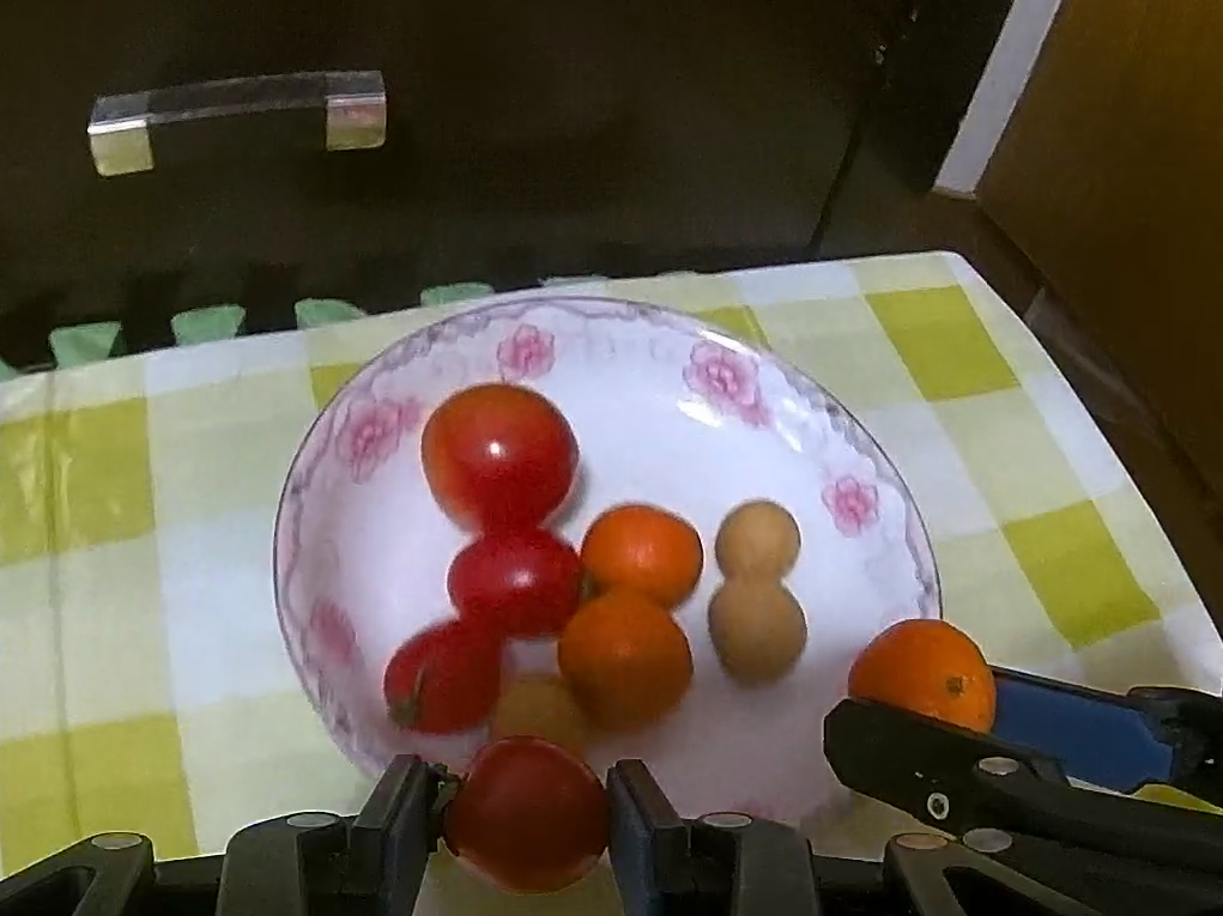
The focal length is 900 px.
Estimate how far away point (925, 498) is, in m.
0.30
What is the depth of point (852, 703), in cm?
16.7
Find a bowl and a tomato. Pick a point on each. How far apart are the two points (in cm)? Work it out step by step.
Bowl: pixel (768, 363), depth: about 27.6 cm
Tomato: pixel (527, 814), depth: about 14.1 cm
Difference across the image: about 13.2 cm
Depth difference = 27.6 - 14.1 = 13.5 cm
Straight-line distance = sqrt(difference across the image^2 + depth difference^2) = sqrt(13.2^2 + 13.5^2) = 18.9 cm
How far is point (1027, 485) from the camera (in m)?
0.31
